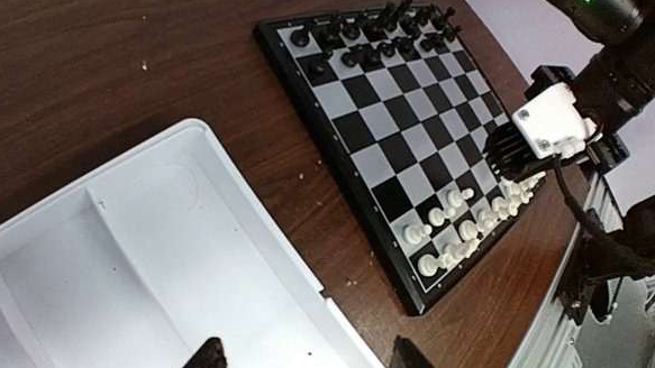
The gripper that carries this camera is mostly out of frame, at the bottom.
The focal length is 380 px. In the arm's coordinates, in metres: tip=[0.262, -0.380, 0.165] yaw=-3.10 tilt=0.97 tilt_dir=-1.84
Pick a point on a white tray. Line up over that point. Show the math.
White tray: pixel (76, 307)
Going straight down, the gripper lands at: (212, 344)
Gap right in the picture ≈ -0.089 m
Gap up in the picture ≈ 0.011 m
Picture right, in the arm's axes = (cos(yaw), sin(yaw)) = (cos(-3.10), sin(-3.10)) = (-0.999, -0.042)
Picture up, in the arm's axes = (-sin(yaw), cos(yaw)) = (0.042, -0.999)
Move = gap right · picture right + gap up · picture up = -0.089 · (-0.999, -0.042) + 0.011 · (0.042, -0.999) = (0.089, -0.007) m
Target = tip + move = (0.262, -0.380) + (0.089, -0.007) = (0.351, -0.387) m
Length of the move = √(0.089² + (-0.007)²) = 0.089 m
Lined up before the move (within 0.02 m)? 0.089 ≥ 0.02, so no
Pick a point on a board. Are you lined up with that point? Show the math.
Board: pixel (399, 125)
Going straight down, the gripper lands at: (212, 344)
Gap right in the picture ≈ 0.146 m
Gap up in the picture ≈ 0.189 m
Picture right, in the arm's axes = (cos(yaw), sin(yaw)) = (cos(-3.10), sin(-3.10)) = (-0.999, -0.042)
Picture up, in the arm's axes = (-sin(yaw), cos(yaw)) = (0.042, -0.999)
Move = gap right · picture right + gap up · picture up = 0.146 · (-0.999, -0.042) + 0.189 · (0.042, -0.999) = (-0.138, -0.195) m
Target = tip + move = (0.262, -0.380) + (-0.138, -0.195) = (0.124, -0.575) m
Length of the move = √((-0.138)² + (-0.195)²) = 0.239 m
Lined up (within 0.02 m)? 0.239 ≥ 0.02, so no
